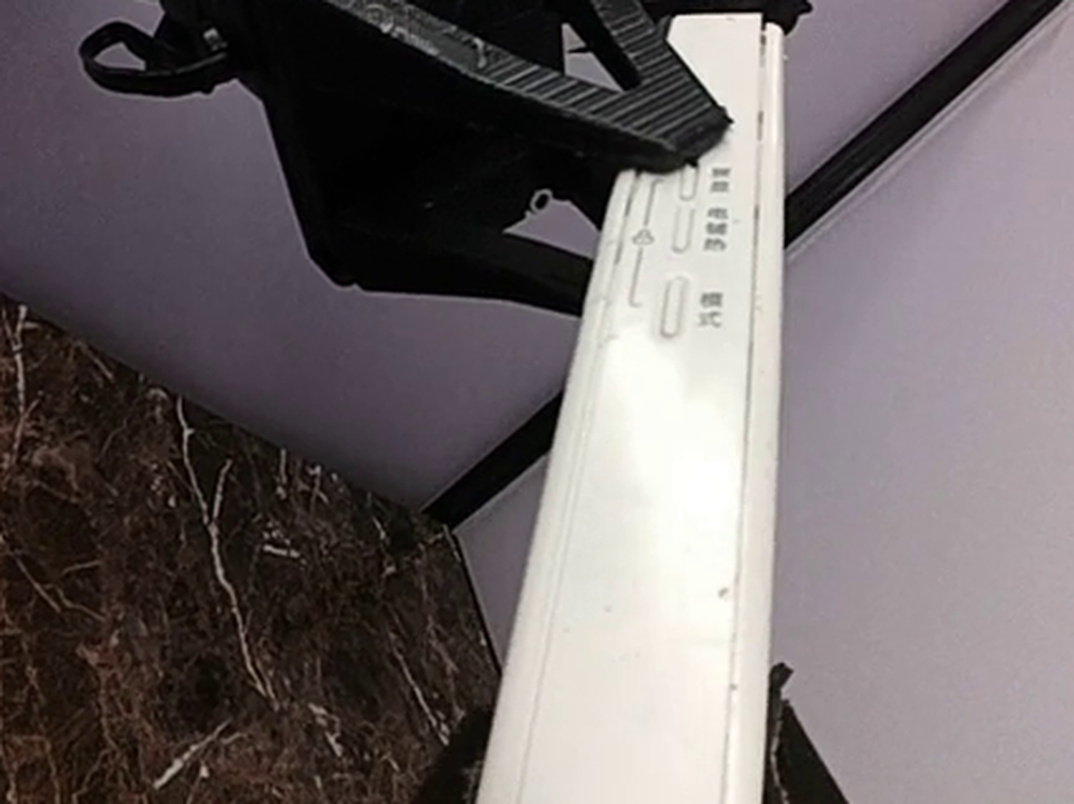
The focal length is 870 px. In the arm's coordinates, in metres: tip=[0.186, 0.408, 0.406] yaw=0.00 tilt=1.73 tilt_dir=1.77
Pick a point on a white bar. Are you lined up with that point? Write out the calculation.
White bar: pixel (629, 734)
Going straight down, the gripper lands: below the image
Offset right in the image ≈ -0.011 m
Offset up in the image ≈ -0.018 m, ignoring height (the point only appears above the landing spot because of the viewpoint)
Image right, in the arm's axes = (cos(yaw), sin(yaw)) = (cos(0.00), sin(0.00)) = (1.000, 0.000)
Image up, in the arm's axes = (-sin(yaw), cos(yaw)) = (0.000, 1.000)
Move = offset right * image right + offset up * image up = -0.011 * (1.000, 0.000) + (-0.018) * (0.000, 1.000) = (-0.011, -0.018) m
Target = tip + move = (0.186, 0.408) + (-0.011, -0.018) = (0.175, 0.390) m
Distance to move = sqrt((-0.011)^2 + (-0.018)^2) = 0.021 m
Lined up (within 0.02 m)? 0.021 >= 0.02, so no
